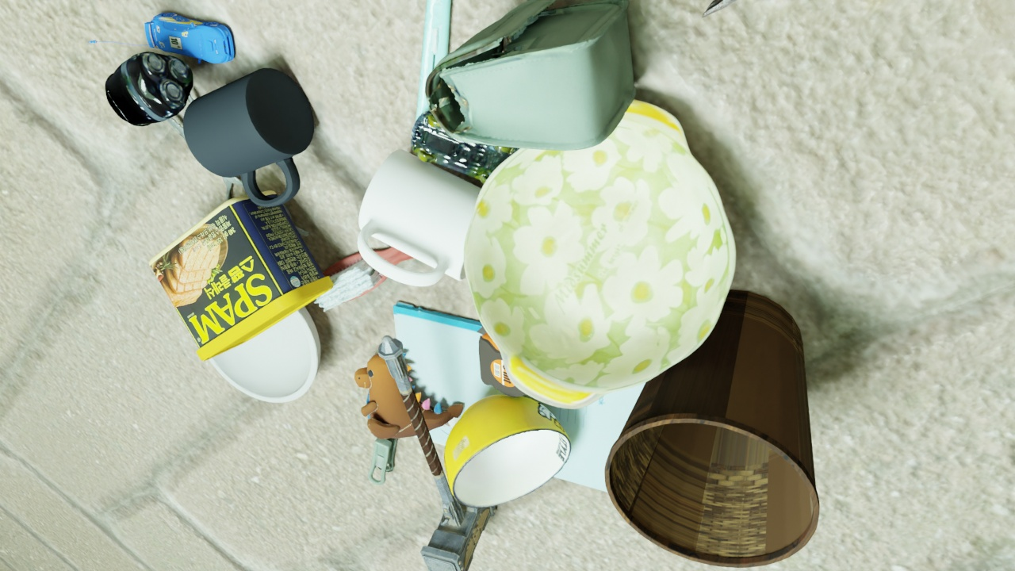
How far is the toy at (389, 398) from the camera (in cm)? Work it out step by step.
Edge pixels: (355, 372), (445, 424)
Physical size ≈ 10.4 cm
Size in pixels = sqrt((445 - 355)^2 + (424 - 372)^2) = 104 px
Focal length ≈ 730 px
Distance = focal length * physical size / size in pixels = 730 * 10.4 / 104 = 73.0 cm
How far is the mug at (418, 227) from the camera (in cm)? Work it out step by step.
Edge pixels: (426, 162), (403, 283)
Physical size ≈ 9.7 cm
Size in pixels = sqrt((426 - 403)^2 + (283 - 162)^2) = 123 px
Distance = focal length * physical size / size in pixels = 730 * 9.7 / 123 = 57.6 cm
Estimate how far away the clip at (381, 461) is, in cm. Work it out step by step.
Edge pixels: (386, 439), (378, 484)
Physical size ≈ 5.2 cm
Size in pixels = sqrt((386 - 378)^2 + (484 - 439)^2) = 46 px
Distance = focal length * physical size / size in pixels = 730 * 5.2 / 46 = 82.5 cm
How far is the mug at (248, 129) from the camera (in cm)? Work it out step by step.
Edge pixels: (263, 68), (262, 207)
Physical size ≈ 11.7 cm
Size in pixels = sqrt((263 - 262)^2 + (207 - 68)^2) = 139 px
Distance = focal length * physical size / size in pixels = 730 * 11.7 / 139 = 61.4 cm
